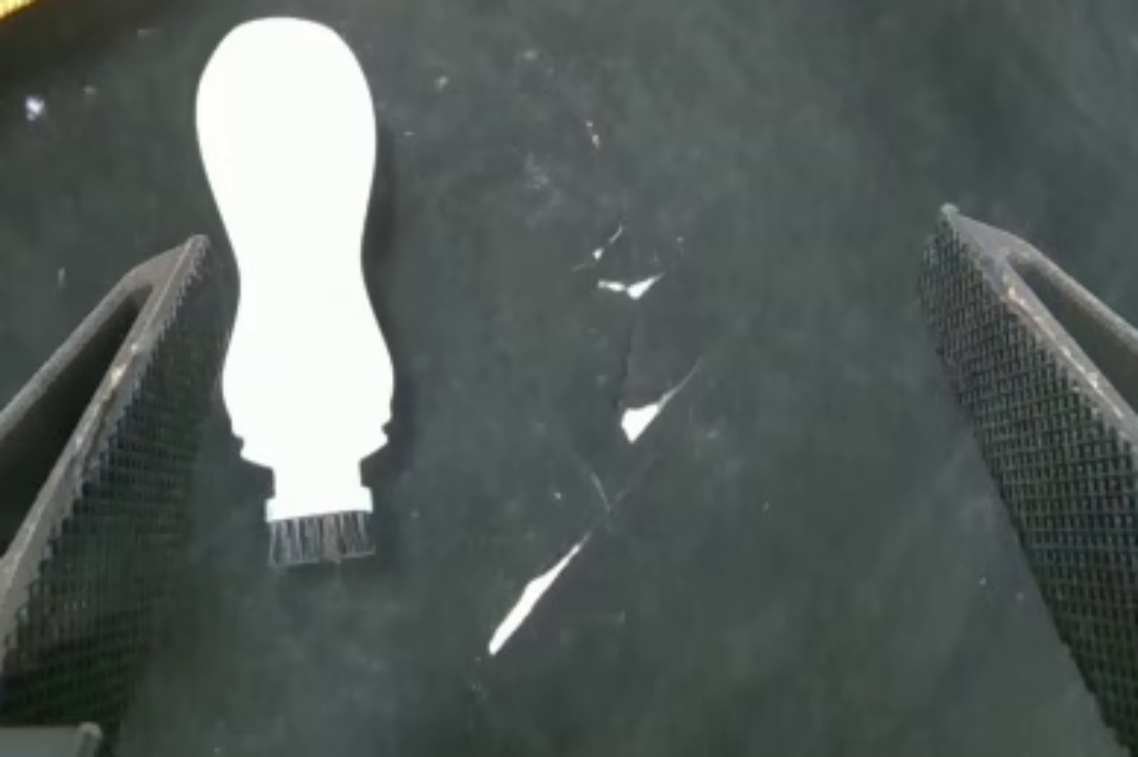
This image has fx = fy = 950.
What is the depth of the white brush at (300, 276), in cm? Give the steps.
Physical size ≈ 14.8 cm
Opposite edges: (275, 18), (329, 559)
Apparent size = √((329 - 275)² + (559 - 18)²) = 544 px
Distance from the camera = focal length × physical size / apparent size = 950 × 14.8 / 544 = 25.8 cm
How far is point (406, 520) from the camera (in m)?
0.25
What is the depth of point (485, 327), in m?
0.28
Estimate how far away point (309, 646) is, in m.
0.24
